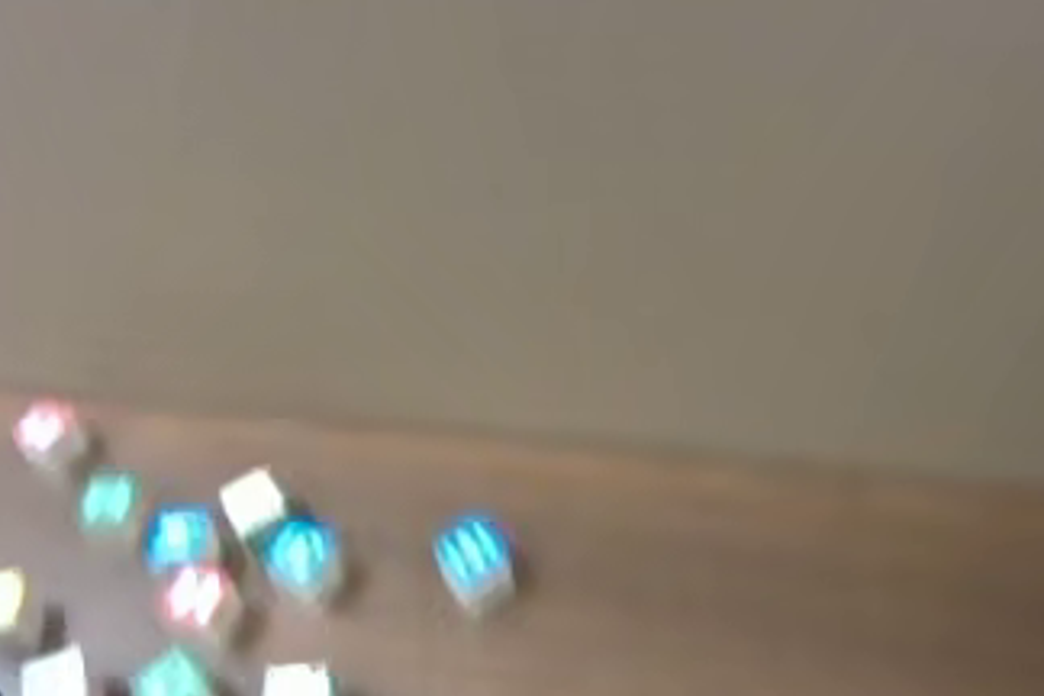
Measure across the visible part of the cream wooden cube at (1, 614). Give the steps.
Physical size ≈ 4.4 cm
Endpoints: (1, 571), (1, 652)
Size in the image = 652 - 571 = 81 px
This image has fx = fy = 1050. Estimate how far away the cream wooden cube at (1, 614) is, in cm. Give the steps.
Distance from the camera = focal length · physical size / size in the image = 1050 · 4.4 / 81 = 57.0 cm
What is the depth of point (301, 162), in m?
0.540
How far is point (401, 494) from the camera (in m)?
0.633
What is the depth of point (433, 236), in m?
0.558
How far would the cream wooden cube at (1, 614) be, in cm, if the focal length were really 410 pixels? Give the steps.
Distance from the camera = focal length · physical size / size in the image = 410 · 4.4 / 81 = 22.3 cm
